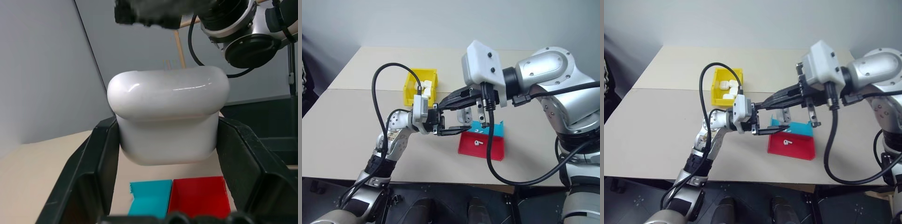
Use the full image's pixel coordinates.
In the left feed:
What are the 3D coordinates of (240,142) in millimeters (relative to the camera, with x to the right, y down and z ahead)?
(35, 11, 70)

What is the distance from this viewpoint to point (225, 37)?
0.814 feet

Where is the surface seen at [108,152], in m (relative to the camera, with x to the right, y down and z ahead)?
(-0.016, 0.016, 0.072)

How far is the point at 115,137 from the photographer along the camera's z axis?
0.085m

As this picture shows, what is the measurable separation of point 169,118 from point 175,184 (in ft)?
0.671

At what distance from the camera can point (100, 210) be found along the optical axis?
0.067 meters

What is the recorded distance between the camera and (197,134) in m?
0.085

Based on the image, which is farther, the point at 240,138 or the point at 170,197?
the point at 170,197

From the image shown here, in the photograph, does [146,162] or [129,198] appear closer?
[146,162]

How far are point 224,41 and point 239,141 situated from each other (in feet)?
0.745

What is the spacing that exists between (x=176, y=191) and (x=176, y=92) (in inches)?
8.68

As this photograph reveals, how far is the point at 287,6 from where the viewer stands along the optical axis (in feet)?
0.754

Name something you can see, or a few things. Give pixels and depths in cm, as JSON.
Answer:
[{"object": "white case", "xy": [170, 121], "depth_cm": 8.2}]

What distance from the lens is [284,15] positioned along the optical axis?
9.14 inches

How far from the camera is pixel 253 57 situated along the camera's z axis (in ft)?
0.858

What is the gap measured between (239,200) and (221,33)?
0.753 feet

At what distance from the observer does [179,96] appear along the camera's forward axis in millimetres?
72

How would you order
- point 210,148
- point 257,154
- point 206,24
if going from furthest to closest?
point 206,24
point 210,148
point 257,154
